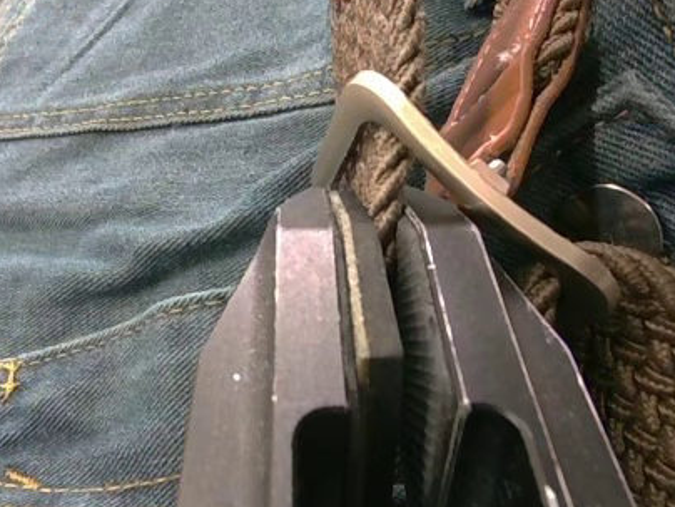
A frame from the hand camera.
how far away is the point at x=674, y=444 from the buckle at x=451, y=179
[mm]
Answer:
I get 42 mm.
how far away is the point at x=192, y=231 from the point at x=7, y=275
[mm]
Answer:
I get 68 mm.
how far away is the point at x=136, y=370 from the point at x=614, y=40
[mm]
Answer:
I get 122 mm.
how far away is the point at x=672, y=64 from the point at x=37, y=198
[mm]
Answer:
I get 180 mm.
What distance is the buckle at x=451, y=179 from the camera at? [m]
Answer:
Somewhere near 0.079 m.
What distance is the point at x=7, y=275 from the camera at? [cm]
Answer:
Estimated at 19.2 cm.
